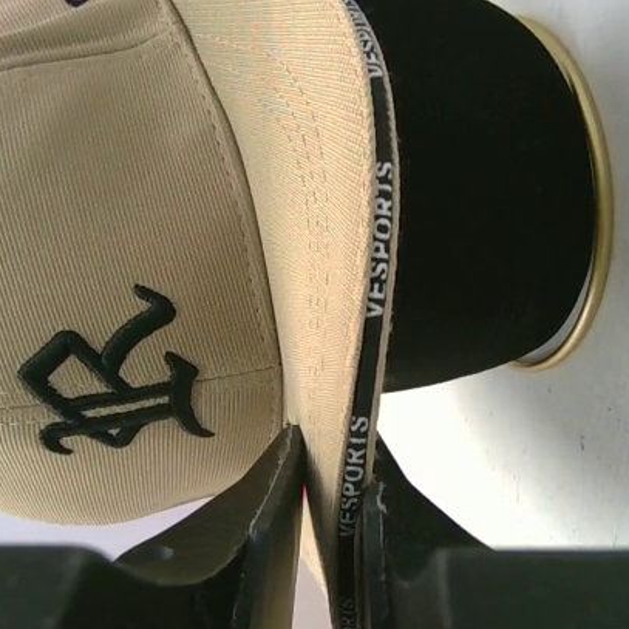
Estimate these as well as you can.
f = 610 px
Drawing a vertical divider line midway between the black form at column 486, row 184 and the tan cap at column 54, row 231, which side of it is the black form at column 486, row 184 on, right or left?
right

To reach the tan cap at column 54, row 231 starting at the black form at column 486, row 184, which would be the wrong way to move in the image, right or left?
right

